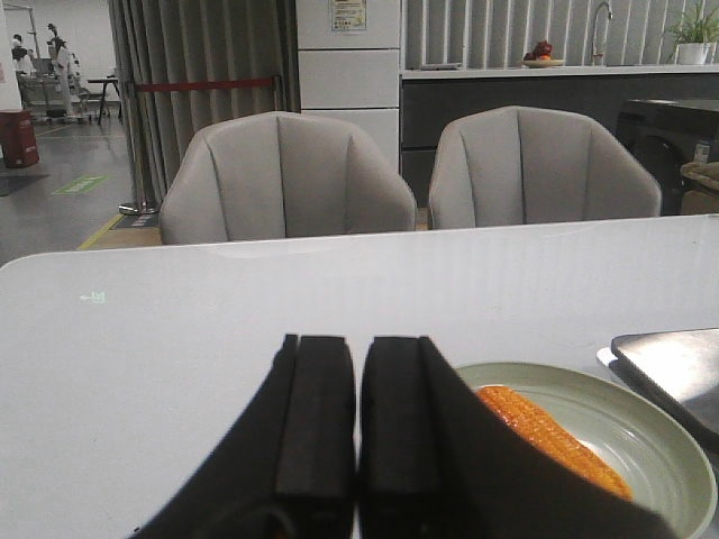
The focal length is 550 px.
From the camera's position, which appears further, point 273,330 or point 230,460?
point 273,330

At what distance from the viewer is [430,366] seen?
0.101 metres

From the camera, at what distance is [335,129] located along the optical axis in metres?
1.157

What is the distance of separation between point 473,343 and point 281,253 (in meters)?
0.371

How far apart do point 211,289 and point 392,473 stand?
0.653m

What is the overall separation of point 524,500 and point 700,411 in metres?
0.381

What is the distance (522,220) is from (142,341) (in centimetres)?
90.5

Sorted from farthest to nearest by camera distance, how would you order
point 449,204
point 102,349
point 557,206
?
point 557,206 > point 449,204 > point 102,349

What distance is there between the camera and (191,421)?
44.1cm

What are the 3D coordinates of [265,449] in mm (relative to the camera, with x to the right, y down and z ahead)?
(-13, 29, 78)

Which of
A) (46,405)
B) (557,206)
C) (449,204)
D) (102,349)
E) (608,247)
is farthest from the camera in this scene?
(557,206)

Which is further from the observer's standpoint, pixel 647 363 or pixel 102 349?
pixel 102 349

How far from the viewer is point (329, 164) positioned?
114.1cm

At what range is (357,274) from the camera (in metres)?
0.738

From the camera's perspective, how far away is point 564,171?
1.206 metres

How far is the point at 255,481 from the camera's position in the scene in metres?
0.072

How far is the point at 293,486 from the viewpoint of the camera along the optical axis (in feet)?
0.236

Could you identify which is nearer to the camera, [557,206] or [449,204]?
[449,204]

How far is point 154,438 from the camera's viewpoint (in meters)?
0.423

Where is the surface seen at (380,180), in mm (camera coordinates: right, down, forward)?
(40, -129, 1101)

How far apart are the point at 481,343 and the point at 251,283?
0.314 m

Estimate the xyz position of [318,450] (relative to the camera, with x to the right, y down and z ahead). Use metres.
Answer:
(-0.006, 0.029, 0.079)

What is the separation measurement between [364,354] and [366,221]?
23.58 inches
